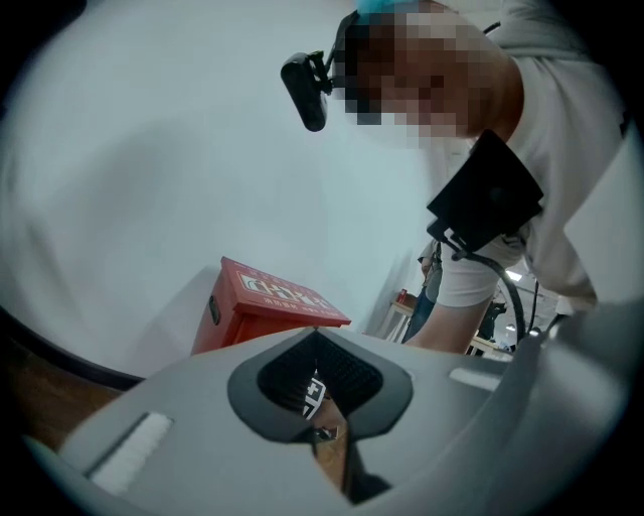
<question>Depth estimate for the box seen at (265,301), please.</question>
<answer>Roughly 9.0 in.</answer>
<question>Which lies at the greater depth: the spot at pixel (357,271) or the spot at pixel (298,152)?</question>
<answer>the spot at pixel (357,271)</answer>
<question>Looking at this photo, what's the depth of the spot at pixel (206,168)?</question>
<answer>Maybe 10.2 in.</answer>
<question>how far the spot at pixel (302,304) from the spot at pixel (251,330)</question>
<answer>About 5.2 in, straight-line.</answer>
